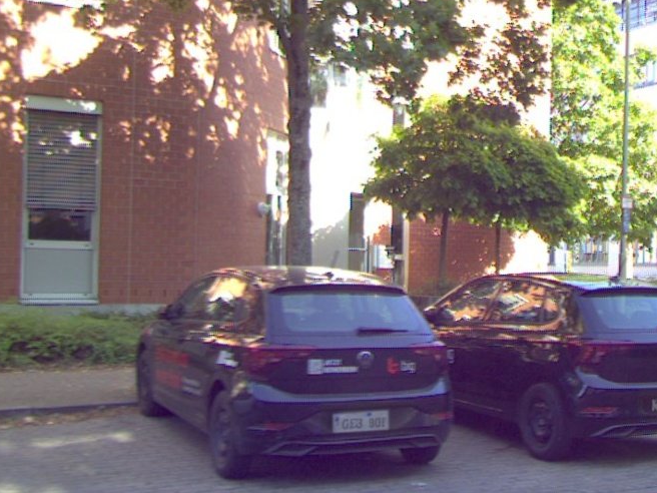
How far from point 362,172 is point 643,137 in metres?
13.2

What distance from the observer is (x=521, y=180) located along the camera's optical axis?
59.6 ft

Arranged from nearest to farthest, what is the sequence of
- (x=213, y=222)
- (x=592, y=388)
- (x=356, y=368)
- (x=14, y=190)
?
1. (x=356, y=368)
2. (x=592, y=388)
3. (x=14, y=190)
4. (x=213, y=222)

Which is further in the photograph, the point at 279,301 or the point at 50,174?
the point at 50,174

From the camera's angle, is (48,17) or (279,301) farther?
(48,17)

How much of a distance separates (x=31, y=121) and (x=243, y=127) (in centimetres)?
381

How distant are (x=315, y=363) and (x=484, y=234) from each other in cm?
2083

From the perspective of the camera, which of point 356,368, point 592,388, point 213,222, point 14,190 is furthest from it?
point 213,222

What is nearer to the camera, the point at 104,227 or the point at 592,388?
the point at 592,388

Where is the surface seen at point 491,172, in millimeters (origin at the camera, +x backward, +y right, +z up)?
(-17757, 2981, 1295)

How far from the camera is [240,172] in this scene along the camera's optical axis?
1910cm

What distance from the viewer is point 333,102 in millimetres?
22089

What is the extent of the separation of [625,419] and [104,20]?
42.0 feet

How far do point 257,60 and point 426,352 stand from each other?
13.4 metres

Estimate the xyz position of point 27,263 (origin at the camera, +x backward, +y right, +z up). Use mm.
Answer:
(-17287, -4997, -278)

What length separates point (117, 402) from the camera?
965 centimetres

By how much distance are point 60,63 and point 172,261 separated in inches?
147

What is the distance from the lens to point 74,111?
17517 mm

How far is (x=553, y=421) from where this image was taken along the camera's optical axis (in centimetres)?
774

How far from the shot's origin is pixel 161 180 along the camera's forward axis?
17980 mm

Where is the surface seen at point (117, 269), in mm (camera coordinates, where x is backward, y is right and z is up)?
(-17699, -3609, -379)

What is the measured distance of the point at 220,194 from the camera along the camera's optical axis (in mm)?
18631

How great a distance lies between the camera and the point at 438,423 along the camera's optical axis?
7125 millimetres
